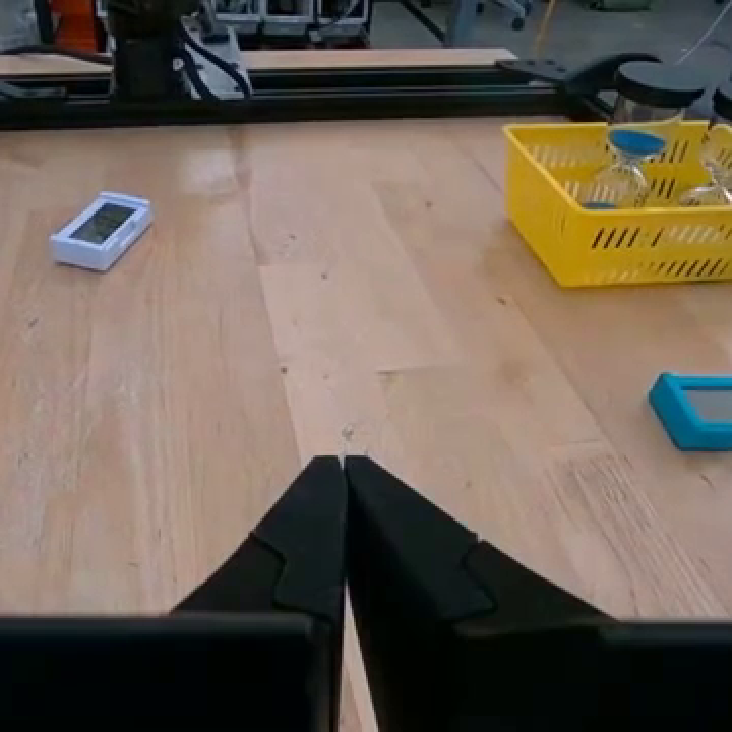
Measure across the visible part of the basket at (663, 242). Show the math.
True size: about 8.5 cm
Edge pixels: (671, 141), (673, 281)
Size in the image = sqrt((673 - 671)^2 + (281 - 141)^2) = 140 px
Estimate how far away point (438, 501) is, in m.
0.27
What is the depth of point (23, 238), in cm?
40.6
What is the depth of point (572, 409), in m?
0.31
